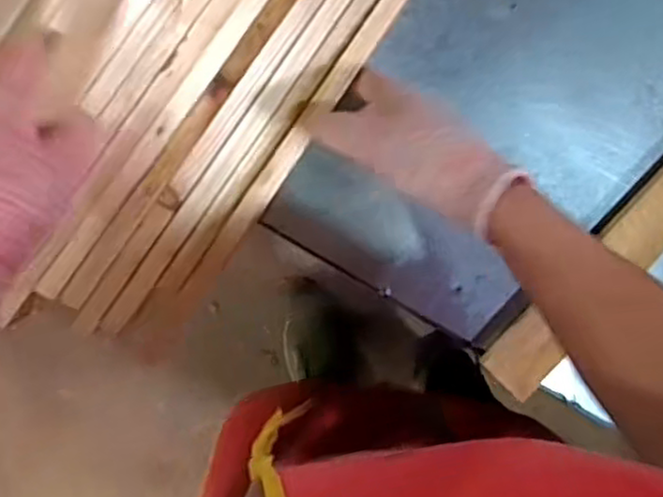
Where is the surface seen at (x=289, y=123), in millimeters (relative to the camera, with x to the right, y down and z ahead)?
(-30, -99, 555)

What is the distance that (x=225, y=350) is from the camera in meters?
1.385

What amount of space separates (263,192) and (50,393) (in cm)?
98.5

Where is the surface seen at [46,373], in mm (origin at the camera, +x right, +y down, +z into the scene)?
(-497, 213, 1385)

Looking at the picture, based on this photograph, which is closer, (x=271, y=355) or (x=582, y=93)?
(x=582, y=93)

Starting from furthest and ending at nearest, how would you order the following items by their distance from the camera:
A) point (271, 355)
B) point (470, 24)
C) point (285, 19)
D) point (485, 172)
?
point (271, 355), point (470, 24), point (285, 19), point (485, 172)

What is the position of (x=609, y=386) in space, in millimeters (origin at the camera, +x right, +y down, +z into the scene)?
(166, 81, 422)

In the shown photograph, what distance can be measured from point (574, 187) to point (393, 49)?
7.97 inches

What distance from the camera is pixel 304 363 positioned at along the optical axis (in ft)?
4.420

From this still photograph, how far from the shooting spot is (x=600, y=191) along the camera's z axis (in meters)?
0.621

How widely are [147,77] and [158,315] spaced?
18.2cm

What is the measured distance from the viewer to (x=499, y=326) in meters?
0.629

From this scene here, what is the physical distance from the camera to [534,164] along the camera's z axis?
2.034 feet

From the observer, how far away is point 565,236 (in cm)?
43.9

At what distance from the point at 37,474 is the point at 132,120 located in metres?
1.053

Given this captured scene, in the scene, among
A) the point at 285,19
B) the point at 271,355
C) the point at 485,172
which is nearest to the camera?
the point at 485,172

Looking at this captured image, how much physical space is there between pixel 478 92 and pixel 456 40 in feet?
0.163

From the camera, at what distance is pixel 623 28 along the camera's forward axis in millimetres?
620

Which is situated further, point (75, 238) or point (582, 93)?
point (582, 93)

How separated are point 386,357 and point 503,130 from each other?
830 millimetres

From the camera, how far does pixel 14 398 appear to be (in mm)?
1393

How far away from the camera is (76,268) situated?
0.561 m
